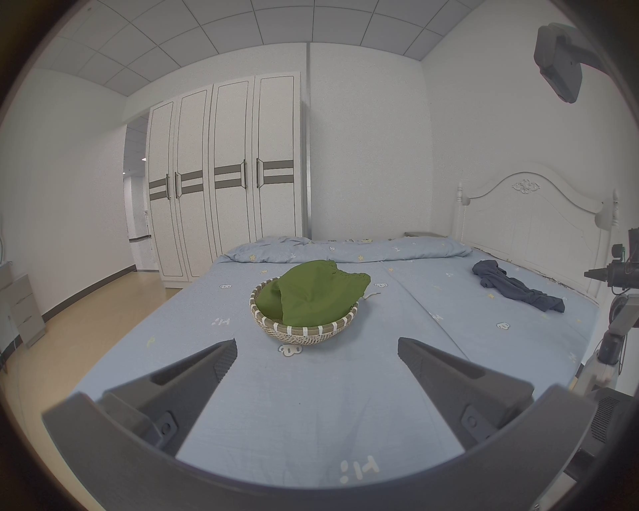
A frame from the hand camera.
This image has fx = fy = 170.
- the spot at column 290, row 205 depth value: 136 centimeters
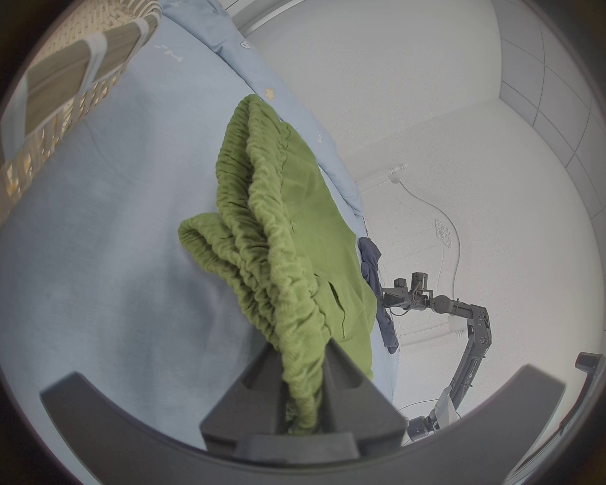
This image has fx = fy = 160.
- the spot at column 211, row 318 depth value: 9 centimeters
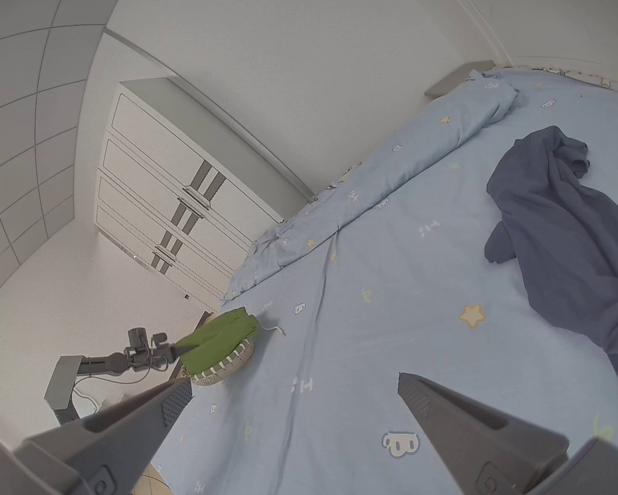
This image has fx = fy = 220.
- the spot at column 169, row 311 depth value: 294 centimeters
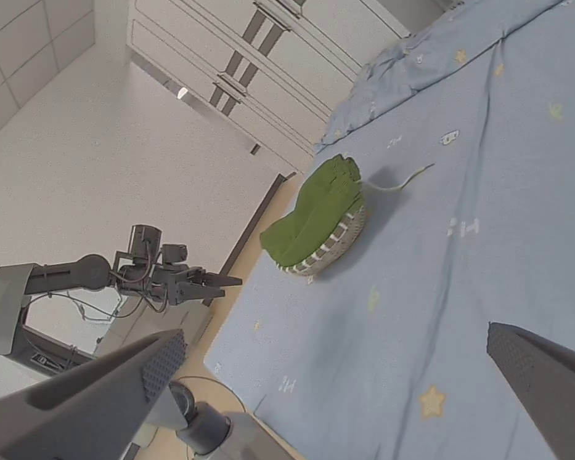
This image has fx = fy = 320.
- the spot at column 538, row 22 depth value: 47 centimeters
